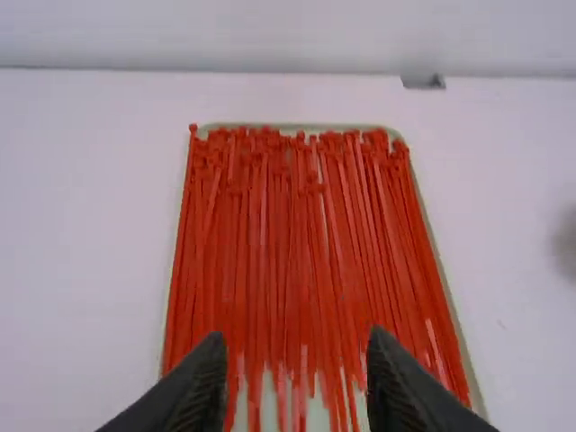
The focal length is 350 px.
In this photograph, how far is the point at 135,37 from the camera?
470mm

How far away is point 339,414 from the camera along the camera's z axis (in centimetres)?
27.8

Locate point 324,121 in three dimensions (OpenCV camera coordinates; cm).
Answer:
(3.8, -12.9, 46.2)

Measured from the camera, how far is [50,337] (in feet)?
0.958

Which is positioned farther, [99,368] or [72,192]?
[72,192]

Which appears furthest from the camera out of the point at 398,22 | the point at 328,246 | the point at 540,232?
the point at 398,22

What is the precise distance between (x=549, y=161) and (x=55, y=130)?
619mm

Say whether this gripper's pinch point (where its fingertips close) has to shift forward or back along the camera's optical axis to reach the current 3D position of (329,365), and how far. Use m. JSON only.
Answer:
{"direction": "forward", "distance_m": 0.201}

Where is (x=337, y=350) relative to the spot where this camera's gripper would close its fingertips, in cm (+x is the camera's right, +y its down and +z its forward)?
(3.6, 7.9, 20.8)

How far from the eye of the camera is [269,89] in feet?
1.604

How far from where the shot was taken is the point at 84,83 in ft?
1.533

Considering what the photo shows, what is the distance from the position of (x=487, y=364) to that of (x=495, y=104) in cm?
37.8

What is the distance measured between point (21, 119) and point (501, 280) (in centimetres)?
57.7

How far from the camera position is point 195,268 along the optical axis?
0.328 metres

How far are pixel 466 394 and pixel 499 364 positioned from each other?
4.8 cm

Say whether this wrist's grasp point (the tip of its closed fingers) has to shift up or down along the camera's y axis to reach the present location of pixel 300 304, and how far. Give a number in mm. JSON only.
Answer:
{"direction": "down", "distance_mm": 43}

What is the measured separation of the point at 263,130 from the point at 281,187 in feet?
0.291

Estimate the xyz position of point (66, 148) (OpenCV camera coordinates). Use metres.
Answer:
(-0.265, -0.081, 0.402)

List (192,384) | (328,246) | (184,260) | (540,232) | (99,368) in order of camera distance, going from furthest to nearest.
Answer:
(540,232), (328,246), (184,260), (99,368), (192,384)

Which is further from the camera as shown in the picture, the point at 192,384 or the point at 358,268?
the point at 358,268

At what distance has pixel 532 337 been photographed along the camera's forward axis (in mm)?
324

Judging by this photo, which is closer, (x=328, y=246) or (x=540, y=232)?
(x=328, y=246)

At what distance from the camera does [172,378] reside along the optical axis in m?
0.066

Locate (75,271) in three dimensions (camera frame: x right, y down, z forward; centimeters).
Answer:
(-20.5, 4.8, 32.4)

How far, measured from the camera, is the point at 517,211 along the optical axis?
40.4 centimetres

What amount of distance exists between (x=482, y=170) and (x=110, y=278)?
436 millimetres

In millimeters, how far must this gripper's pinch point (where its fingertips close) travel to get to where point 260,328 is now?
222
